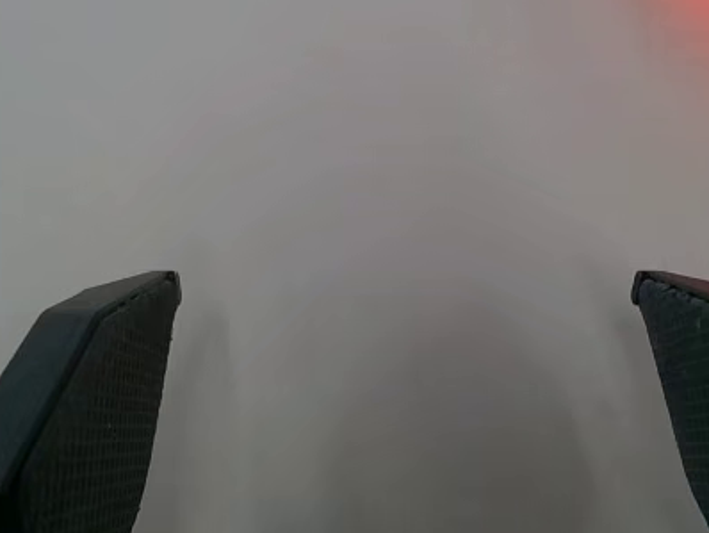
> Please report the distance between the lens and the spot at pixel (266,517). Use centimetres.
10.6 cm
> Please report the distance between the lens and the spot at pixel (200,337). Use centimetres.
12.4 cm
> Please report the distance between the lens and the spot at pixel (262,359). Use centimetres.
12.2 cm
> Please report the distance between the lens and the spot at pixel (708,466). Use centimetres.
8.3 cm
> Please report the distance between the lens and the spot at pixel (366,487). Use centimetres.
10.9 cm
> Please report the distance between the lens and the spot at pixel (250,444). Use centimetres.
11.3 cm
